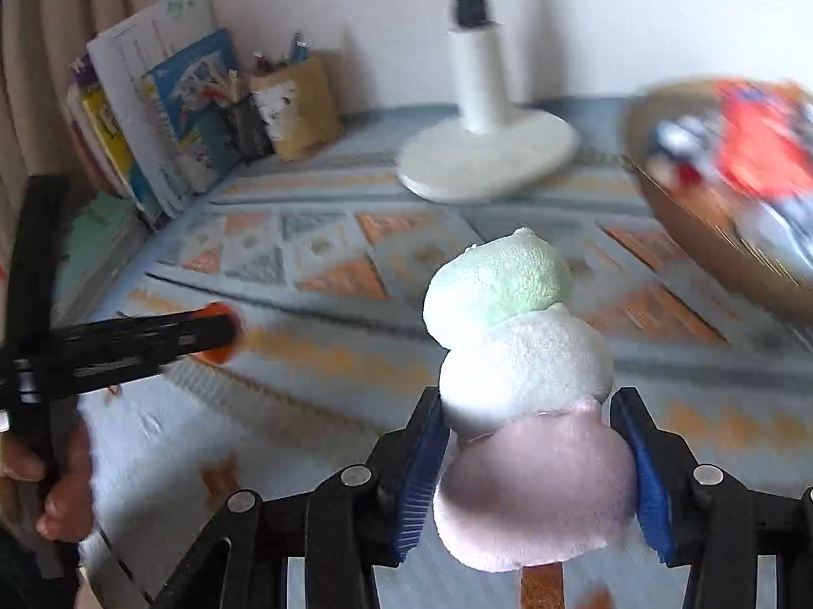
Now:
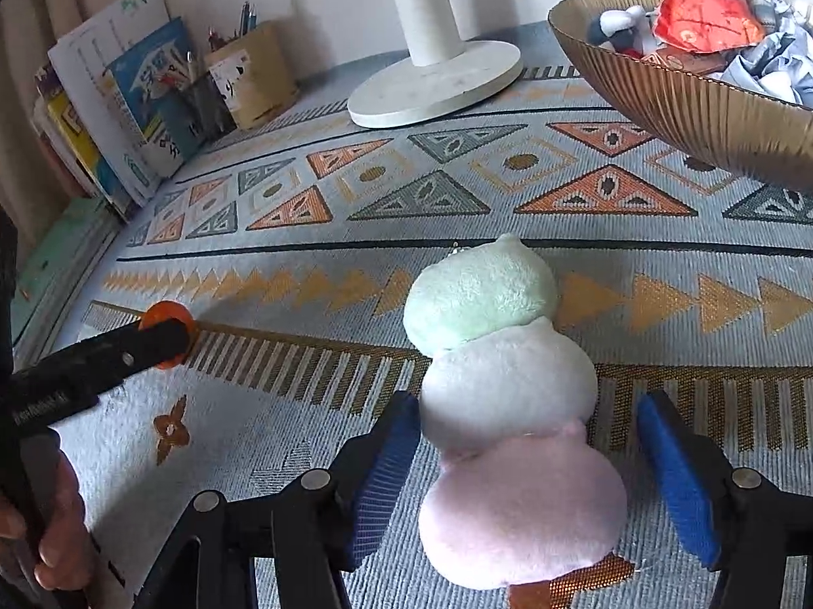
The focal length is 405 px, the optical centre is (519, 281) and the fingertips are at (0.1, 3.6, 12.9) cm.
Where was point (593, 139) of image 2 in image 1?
[641, 250]
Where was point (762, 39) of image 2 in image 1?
[812, 192]
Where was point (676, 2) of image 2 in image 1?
[738, 136]
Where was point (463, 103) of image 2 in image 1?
[516, 184]
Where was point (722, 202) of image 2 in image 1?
[750, 331]
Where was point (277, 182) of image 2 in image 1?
[326, 239]
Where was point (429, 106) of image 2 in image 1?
[484, 184]
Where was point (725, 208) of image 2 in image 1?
[752, 337]
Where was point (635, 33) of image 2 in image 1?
[693, 152]
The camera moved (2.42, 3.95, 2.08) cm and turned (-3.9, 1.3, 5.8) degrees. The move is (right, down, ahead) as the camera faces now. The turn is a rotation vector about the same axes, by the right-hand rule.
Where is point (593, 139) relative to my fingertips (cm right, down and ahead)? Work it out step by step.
Match in image 1: (641, 250)
Lens distortion: too large to triangulate
Depth ≈ 22.3 cm
Right of the camera ≈ 4.3 cm
Down from the camera ≈ -8.2 cm
From the fingertips = (right, down, depth) − fingertips = (4.3, -8.2, 22.3) − (0.1, 3.6, 12.9) = (4.2, -11.8, 9.4) cm
Between the fingers? no
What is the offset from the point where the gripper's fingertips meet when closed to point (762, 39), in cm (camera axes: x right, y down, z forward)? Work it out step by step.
Match in image 1: (812, 192)
Lens distortion: too large to triangulate
Depth ≈ 14.7 cm
Right of the camera ≈ 12.1 cm
Down from the camera ≈ -12.0 cm
From the fingertips = (right, down, depth) − fingertips = (12.1, -12.0, 14.7) − (0.1, 3.6, 12.9) = (12.0, -15.6, 1.8) cm
Between the fingers? no
